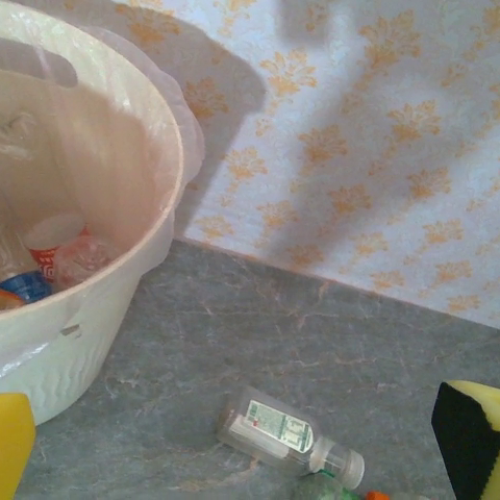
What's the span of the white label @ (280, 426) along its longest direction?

Roughly 0.076 m at its longest.

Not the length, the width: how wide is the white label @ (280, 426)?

Around 0.028 m across.

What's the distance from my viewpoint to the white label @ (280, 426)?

Maybe 0.432 m.

